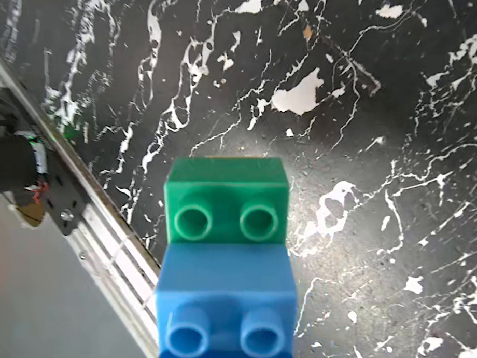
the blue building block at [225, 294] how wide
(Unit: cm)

3.1 cm

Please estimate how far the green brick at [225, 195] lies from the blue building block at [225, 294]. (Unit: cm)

2.4 cm

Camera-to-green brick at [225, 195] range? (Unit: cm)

8.9 cm

